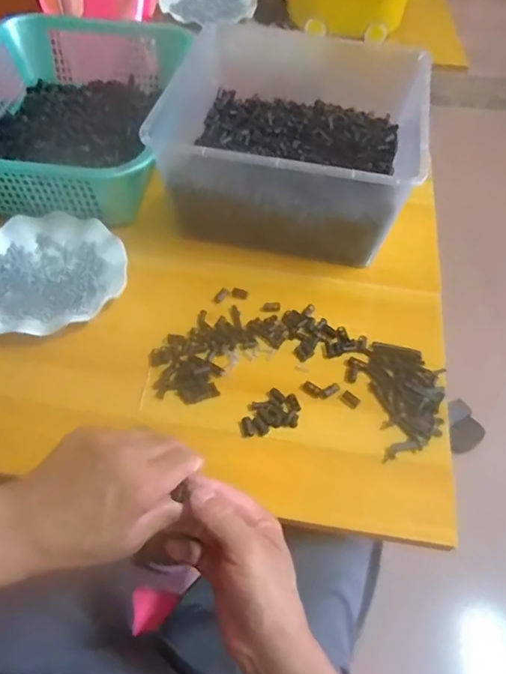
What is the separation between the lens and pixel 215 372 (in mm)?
552

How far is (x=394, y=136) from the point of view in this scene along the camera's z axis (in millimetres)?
727

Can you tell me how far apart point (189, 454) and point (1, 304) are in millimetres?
324

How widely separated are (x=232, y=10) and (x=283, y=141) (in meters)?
0.480

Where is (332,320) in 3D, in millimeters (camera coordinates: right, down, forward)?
(88, -18, 600)

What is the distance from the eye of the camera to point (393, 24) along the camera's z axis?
40.23 inches

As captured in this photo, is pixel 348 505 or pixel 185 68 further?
pixel 185 68

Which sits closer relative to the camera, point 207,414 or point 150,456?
point 150,456

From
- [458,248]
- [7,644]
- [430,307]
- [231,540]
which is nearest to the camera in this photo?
[231,540]

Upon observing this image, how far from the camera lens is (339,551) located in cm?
47.0

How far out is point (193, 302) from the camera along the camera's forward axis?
23.69 inches

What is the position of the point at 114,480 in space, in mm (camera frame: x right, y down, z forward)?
(-87, 90, 338)

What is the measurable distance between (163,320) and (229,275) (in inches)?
3.90

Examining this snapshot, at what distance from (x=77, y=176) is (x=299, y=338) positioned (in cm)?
30.8

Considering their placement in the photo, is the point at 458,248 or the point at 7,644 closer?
the point at 7,644

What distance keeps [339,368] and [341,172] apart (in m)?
0.198

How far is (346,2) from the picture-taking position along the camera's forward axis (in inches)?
38.44

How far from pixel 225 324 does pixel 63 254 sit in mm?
218

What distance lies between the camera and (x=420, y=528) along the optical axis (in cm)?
46.7

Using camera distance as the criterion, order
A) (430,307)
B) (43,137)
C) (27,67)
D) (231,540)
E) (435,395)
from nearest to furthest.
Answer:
(231,540)
(435,395)
(430,307)
(43,137)
(27,67)

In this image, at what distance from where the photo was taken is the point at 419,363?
55.5cm

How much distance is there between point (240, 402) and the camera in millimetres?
534

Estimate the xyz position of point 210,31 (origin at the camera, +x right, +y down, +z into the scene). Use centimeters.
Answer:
(-5.6, -39.9, 72.5)
